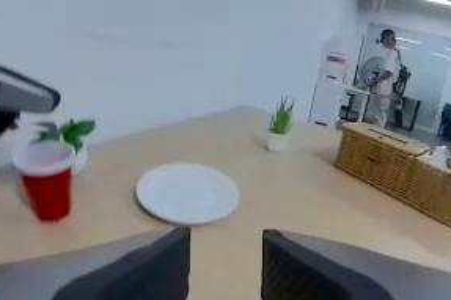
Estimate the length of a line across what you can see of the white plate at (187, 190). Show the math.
Actual size ≈ 15.7 cm
Edge pixels: (135, 193), (238, 193)
Size in pixels = 238 - 135 = 103 px
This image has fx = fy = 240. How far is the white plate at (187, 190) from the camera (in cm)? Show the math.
Depth = focal length × actual size / size in pixels = 240 × 15.7 / 103 = 36.6 cm
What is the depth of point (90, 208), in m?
0.285
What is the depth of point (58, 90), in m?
0.432
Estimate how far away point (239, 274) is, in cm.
22.5
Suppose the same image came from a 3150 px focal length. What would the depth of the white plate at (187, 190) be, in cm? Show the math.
Depth = focal length × actual size / size in pixels = 3150 × 15.7 / 103 = 480.1 cm
